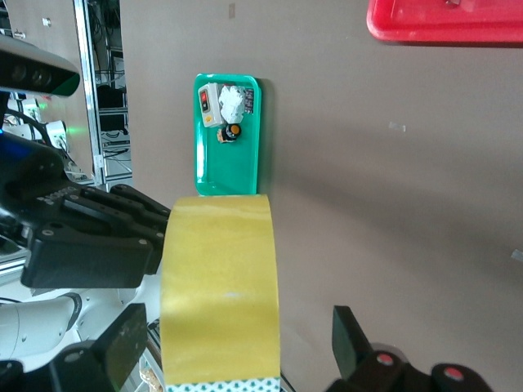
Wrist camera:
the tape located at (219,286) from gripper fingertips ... 1.0 inches
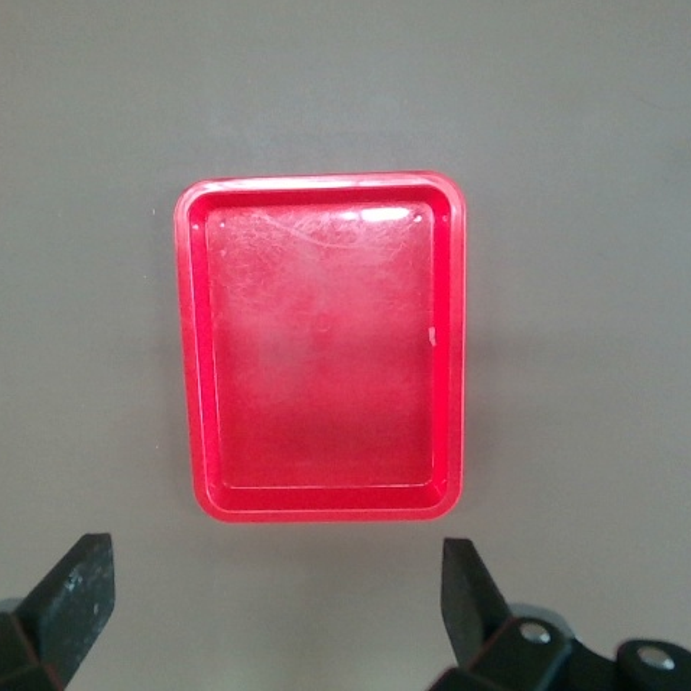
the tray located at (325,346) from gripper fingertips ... 15.7 inches
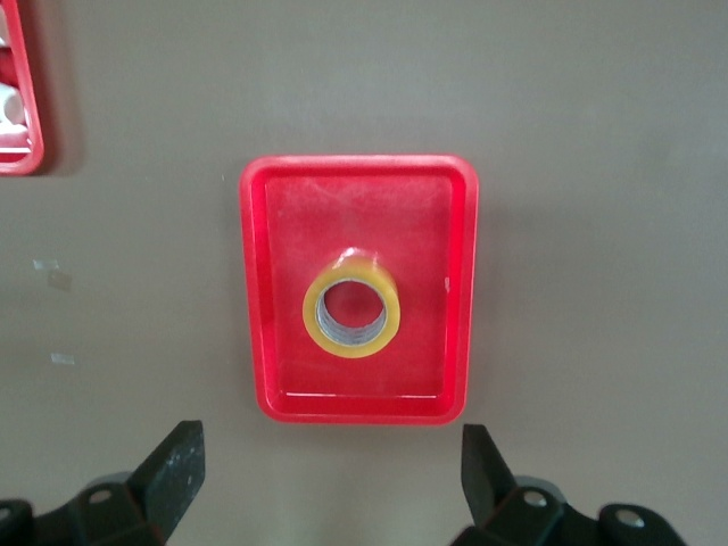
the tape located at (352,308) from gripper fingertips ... 15.5 inches
